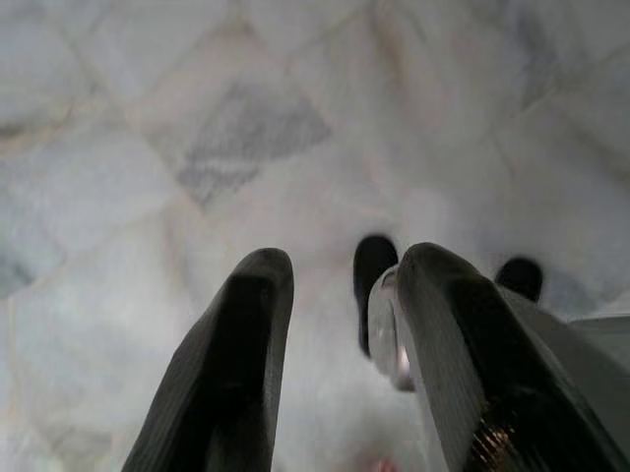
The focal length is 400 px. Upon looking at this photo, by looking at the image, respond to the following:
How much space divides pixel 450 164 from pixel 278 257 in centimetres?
59.3

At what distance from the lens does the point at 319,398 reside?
66.5 cm

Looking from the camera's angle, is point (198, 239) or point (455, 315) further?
point (198, 239)

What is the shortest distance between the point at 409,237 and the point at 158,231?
16.41 inches

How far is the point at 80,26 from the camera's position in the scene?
67.5 centimetres

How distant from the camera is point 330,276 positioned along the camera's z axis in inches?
25.84

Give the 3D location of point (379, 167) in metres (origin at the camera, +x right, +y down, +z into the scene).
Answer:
(0.100, -0.118, 0.645)

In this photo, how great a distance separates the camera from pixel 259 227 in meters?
0.662

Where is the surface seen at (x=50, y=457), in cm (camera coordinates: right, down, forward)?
(-46.6, 37.8, 70.4)

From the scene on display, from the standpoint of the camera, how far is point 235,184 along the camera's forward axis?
0.662 meters

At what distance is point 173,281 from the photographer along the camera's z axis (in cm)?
67.6

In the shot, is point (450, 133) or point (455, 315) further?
point (450, 133)

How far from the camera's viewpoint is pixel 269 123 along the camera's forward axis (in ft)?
2.148

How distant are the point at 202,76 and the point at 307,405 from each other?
1.886 ft

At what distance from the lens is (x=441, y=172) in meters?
0.639

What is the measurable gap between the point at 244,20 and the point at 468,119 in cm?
39.8

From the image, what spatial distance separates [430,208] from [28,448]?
2.642 feet

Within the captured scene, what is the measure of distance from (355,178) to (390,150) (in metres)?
0.071

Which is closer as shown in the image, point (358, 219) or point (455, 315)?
point (455, 315)

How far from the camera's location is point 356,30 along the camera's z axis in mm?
642

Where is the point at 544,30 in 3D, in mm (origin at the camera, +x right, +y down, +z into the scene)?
(357, -331, 622)
